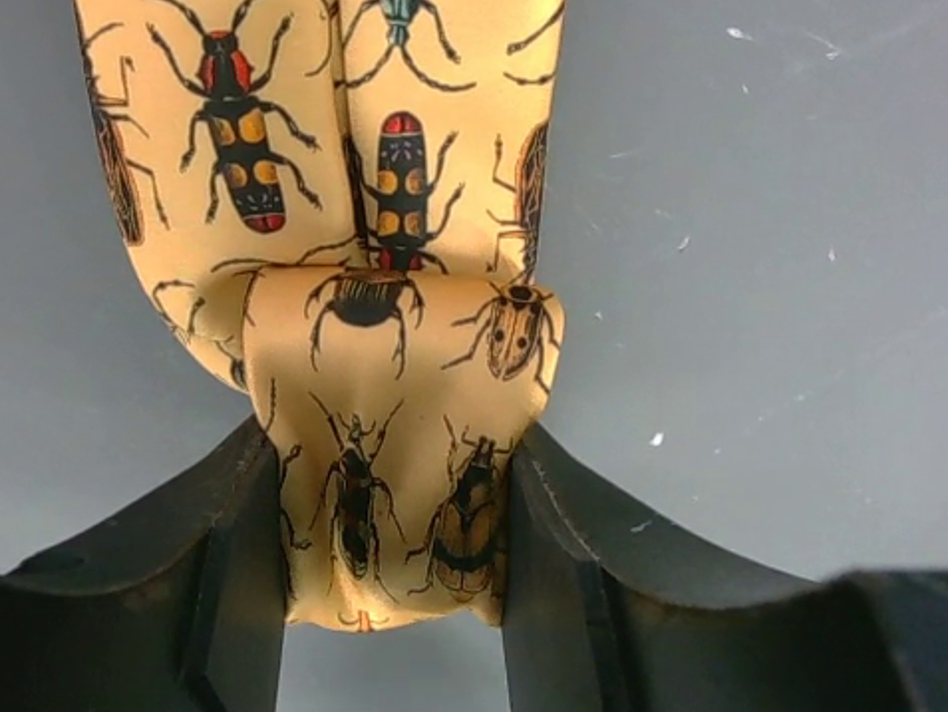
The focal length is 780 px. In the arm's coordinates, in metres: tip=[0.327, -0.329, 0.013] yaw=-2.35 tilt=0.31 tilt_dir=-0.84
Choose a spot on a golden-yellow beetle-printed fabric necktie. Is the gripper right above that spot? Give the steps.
Golden-yellow beetle-printed fabric necktie: pixel (322, 20)
Where the gripper would land: (392, 411)
Gap right in the picture ≈ -0.007 m
Gap up in the picture ≈ 0.074 m
Picture right, in the arm's axes = (cos(yaw), sin(yaw)) = (cos(-2.35), sin(-2.35)) = (-0.703, -0.711)
Picture up, in the arm's axes = (-sin(yaw), cos(yaw)) = (0.711, -0.703)
Move = gap right · picture right + gap up · picture up = -0.007 · (-0.703, -0.711) + 0.074 · (0.711, -0.703) = (0.058, -0.047) m
Target = tip + move = (0.327, -0.329) + (0.058, -0.047) = (0.385, -0.376) m
Length of the move = √(0.058² + (-0.047)²) = 0.075 m
Lined up (within 0.02 m)? 0.075 ≥ 0.02, so no
